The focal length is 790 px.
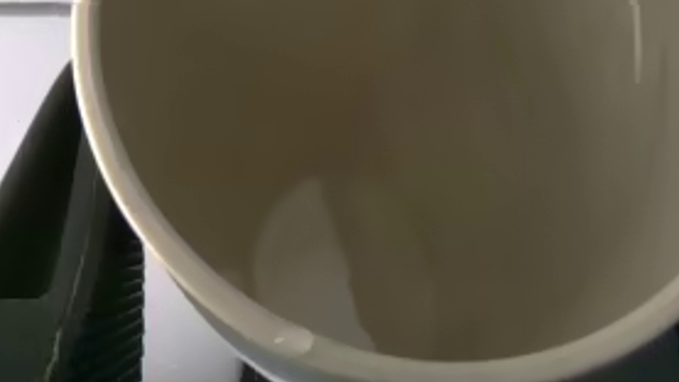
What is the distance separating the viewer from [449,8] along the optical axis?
126 mm

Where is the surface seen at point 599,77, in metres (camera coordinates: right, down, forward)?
(0.037, -0.016, 0.111)

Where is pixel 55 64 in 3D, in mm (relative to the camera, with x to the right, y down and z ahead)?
(-160, -71, 436)

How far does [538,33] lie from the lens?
0.119 meters

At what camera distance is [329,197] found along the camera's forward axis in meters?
0.153

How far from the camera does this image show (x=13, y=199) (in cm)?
8.6

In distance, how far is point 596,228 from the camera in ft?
0.369

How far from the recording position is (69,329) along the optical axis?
75 millimetres

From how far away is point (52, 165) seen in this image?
9.0cm

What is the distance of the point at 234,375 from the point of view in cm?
70.8

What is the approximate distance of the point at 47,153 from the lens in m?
0.091

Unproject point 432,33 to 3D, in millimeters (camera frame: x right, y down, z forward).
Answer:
(16, -27, 131)
